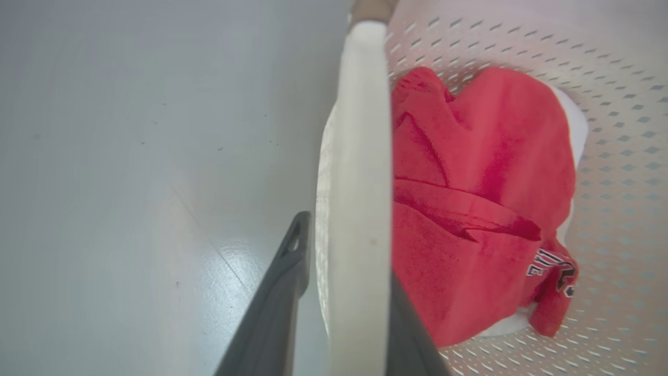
(1) Could you estimate how far the spot at (425, 236) is from the camera? No need to be exact. Answer in a sentence.
Solution: It's roughly 6 in from the lens.
(2) What is the direct line distance between the spot at (552, 304) and the spot at (425, 236)? No need to be exact. Tell me briefly.
Solution: roughly 6 in
(3) Please tell me the depth of the spot at (524, 142) as seen from the camera. No need to be exact. Tell me briefly.
Solution: 6 in or so.
(4) Say the depth of the spot at (563, 173). No need to be exact. Tell me briefly.
Solution: 7 in or so.
